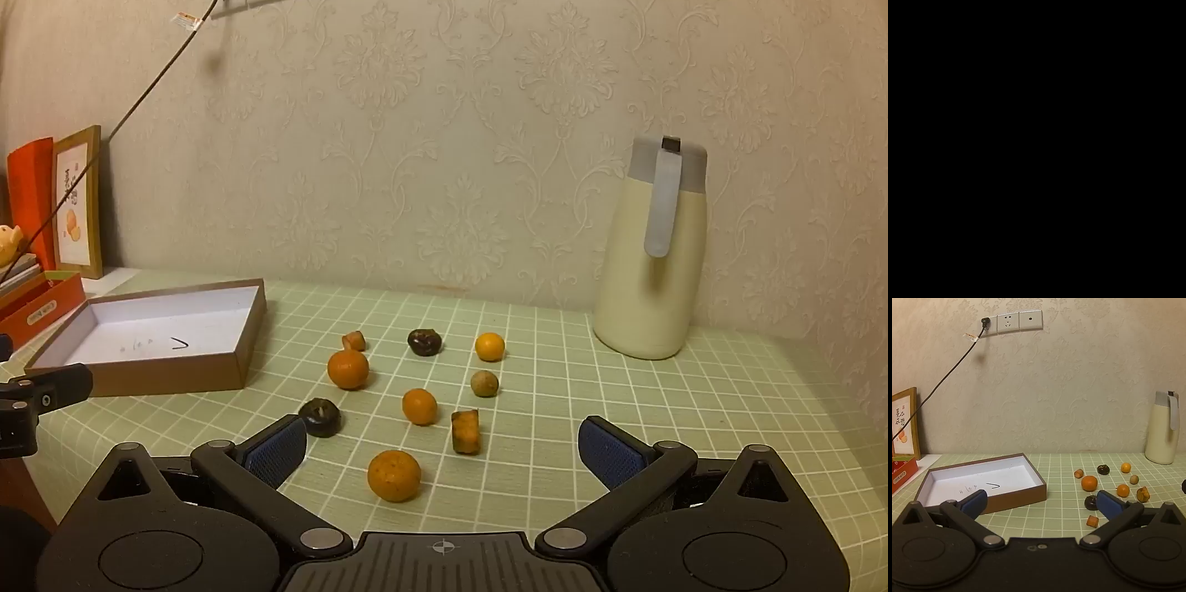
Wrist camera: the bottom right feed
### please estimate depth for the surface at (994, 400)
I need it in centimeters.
63.5 cm.

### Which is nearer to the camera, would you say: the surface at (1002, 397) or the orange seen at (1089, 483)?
The orange seen at (1089, 483).

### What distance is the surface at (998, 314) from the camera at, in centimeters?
51.0 cm.

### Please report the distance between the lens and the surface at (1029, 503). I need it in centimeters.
37.8 cm.

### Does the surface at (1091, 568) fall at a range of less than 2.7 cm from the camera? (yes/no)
No.

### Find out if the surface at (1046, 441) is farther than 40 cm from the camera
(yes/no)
Yes.

